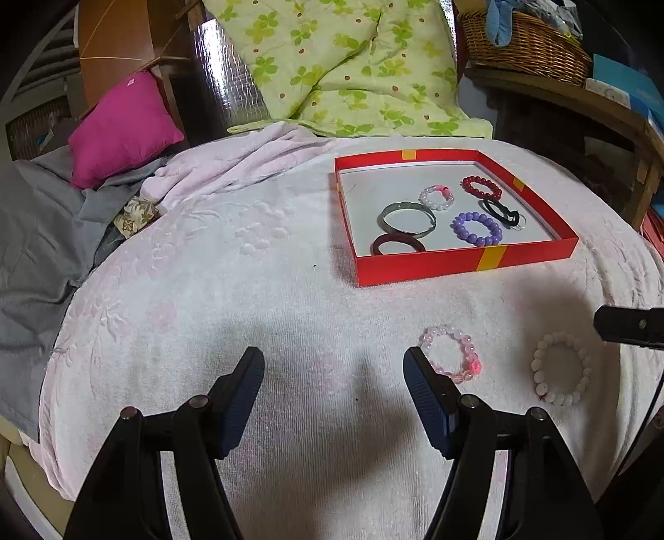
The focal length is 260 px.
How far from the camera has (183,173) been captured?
0.49 metres

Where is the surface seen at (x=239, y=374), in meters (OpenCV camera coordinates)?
(-0.037, 0.036, 0.094)

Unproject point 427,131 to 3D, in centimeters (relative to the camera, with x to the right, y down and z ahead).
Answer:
(26.5, -42.8, 57.9)

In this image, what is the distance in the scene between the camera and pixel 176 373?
0.594 ft

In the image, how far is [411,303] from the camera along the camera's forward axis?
20.2 centimetres

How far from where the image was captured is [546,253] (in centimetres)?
19.5

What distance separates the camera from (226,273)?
10.19 inches

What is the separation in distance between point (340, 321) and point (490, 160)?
37.9 centimetres

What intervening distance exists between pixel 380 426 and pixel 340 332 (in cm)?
7.7

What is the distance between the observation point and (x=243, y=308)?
0.22 meters

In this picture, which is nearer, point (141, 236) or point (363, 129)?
point (141, 236)

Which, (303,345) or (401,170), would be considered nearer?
(303,345)

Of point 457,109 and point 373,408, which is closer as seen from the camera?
point 373,408

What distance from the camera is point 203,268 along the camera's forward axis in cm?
27.3

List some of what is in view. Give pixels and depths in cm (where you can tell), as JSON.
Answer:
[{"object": "red tray", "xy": [457, 262], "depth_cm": 20.1}, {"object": "green flowered quilt", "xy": [353, 67], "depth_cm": 63.9}, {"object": "white bead bracelet", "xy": [536, 368]}, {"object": "pink bead bracelet", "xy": [471, 366]}, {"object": "wicker basket", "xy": [523, 42]}, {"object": "magenta cushion", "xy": [120, 125]}]

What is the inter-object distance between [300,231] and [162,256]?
0.22m

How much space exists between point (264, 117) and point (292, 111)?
0.14 metres

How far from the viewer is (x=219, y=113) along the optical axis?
0.79 metres
